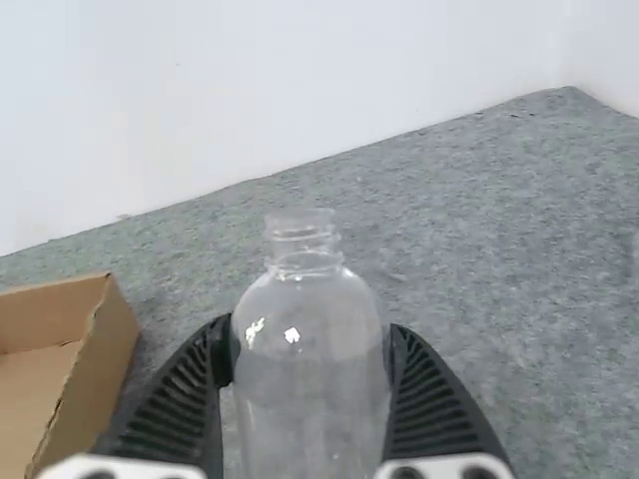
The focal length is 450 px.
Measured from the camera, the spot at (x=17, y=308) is 30.3 cm away.
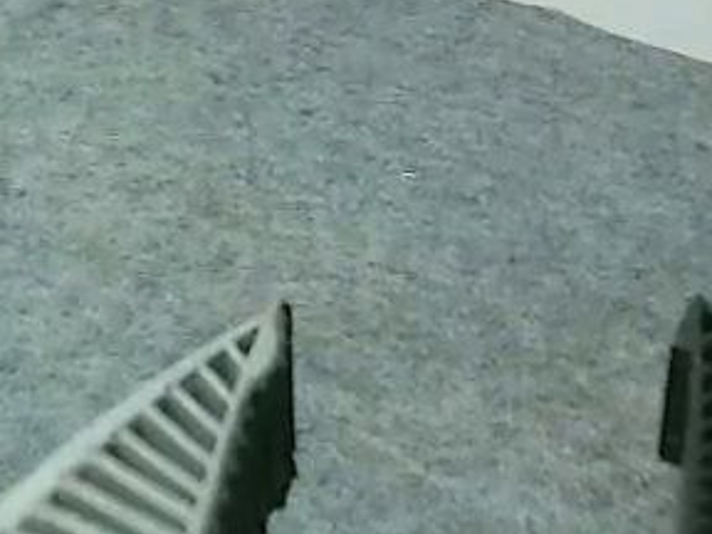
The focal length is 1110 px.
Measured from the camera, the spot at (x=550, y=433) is 30.8 cm away.
